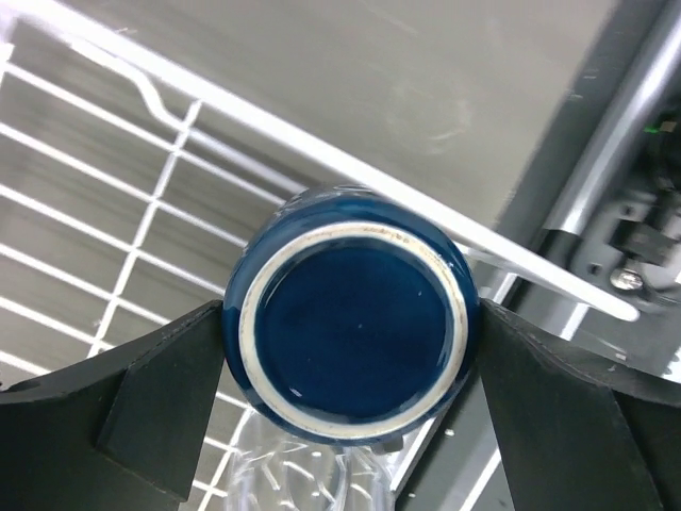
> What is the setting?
It is a wire rack that looks like part of a dishwasher.
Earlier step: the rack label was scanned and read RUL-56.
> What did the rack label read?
RUL-56
> What's the straight distance from point [607, 139] over to the dark navy mug located at [358, 351]? (Unit: centimeters)
22.6 centimeters
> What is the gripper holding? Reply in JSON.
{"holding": "dark blue mug"}
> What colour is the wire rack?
The wire rack is white.
